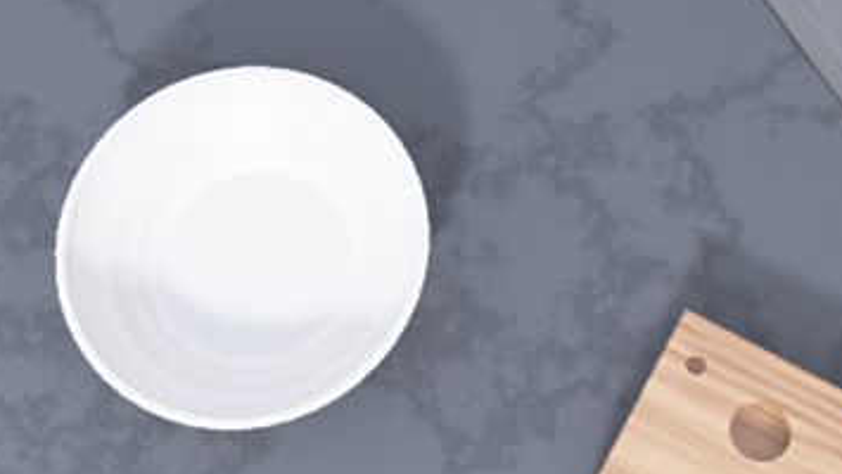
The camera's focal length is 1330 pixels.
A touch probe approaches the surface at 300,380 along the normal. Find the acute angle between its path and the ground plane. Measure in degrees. 49
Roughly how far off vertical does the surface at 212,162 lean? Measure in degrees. 56
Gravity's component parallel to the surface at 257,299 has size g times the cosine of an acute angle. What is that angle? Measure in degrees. 90
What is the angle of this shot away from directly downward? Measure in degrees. 17
